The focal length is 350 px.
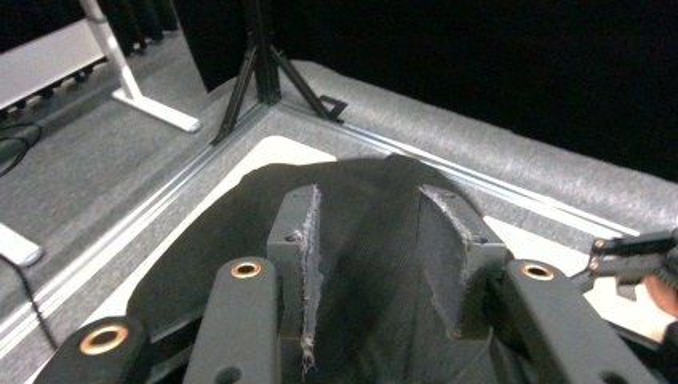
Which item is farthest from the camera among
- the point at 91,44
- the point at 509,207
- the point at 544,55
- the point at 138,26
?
the point at 138,26

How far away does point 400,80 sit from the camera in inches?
54.39

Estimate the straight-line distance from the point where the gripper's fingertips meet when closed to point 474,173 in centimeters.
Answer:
130.2

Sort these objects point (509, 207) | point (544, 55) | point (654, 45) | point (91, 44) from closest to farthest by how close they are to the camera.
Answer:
point (654, 45)
point (544, 55)
point (509, 207)
point (91, 44)

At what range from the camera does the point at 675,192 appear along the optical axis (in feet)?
4.133

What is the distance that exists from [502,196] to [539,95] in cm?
35.8

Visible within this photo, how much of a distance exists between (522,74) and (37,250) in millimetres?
1657

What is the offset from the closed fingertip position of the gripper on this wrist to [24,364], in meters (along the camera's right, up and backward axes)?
(-0.828, -0.444, -0.789)

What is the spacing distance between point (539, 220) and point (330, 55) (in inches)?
40.56

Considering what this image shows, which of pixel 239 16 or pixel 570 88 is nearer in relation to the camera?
pixel 570 88

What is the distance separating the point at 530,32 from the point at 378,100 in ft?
2.245

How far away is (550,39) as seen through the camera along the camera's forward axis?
1.005 m

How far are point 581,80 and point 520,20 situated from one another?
0.861 feet

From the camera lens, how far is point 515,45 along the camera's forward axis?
1064 millimetres

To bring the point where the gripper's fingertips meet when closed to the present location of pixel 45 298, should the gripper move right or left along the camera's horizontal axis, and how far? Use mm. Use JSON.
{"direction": "left", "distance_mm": 876}

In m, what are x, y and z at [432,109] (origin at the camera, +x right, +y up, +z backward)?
(0.427, 0.368, -1.554)

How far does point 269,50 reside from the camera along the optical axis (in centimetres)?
133.8

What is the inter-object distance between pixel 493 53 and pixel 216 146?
42.91 inches

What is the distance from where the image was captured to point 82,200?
1261mm

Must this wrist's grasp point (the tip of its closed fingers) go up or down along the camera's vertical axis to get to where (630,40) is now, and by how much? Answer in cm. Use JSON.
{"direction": "up", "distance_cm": 40.8}

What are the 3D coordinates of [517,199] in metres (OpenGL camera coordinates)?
(0.643, -0.028, -1.233)

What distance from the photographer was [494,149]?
1400 mm

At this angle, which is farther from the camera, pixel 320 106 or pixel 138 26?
pixel 138 26

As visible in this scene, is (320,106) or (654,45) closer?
(654,45)

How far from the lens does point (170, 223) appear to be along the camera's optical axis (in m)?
1.203

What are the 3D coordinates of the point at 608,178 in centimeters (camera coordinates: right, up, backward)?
(102.9, 5.0, -130.3)

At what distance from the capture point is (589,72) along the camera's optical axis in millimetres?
1011
